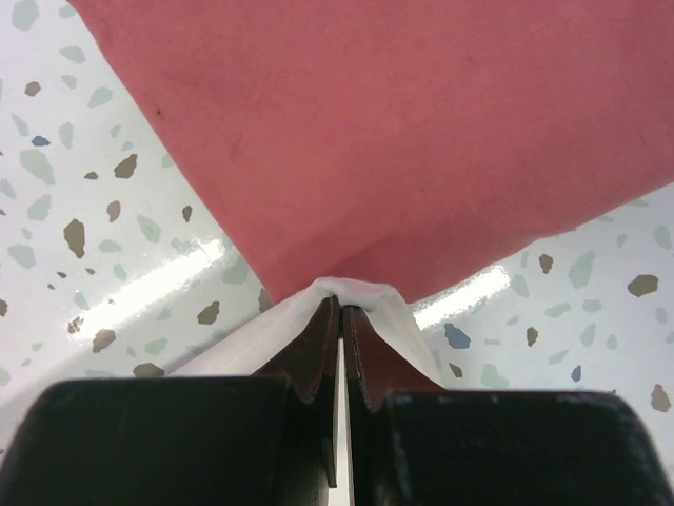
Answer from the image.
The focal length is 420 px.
How far off is pixel (206, 191) from whoever took this picture? Measure in centimeters. No need to be exact.
Answer:
~19 cm
State how much farther from the camera pixel (77, 55) is than pixel (471, 71). Measure in centimeters. No need to be exact.
Answer:
~8 cm
need distance pixel (202, 279) to pixel (77, 55)
Measure in centimeters. No need to be exact.
Answer:
~16 cm
